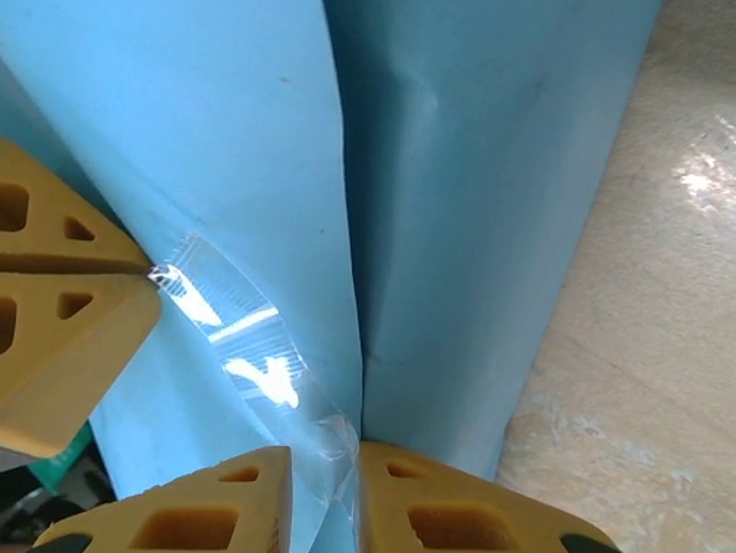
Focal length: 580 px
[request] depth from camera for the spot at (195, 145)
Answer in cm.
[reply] 6.4cm.
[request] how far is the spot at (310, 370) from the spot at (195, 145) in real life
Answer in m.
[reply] 0.037m.
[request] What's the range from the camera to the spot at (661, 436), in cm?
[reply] 15.2cm.
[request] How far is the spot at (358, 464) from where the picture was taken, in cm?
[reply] 9.4cm.
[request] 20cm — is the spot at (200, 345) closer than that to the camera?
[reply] Yes.
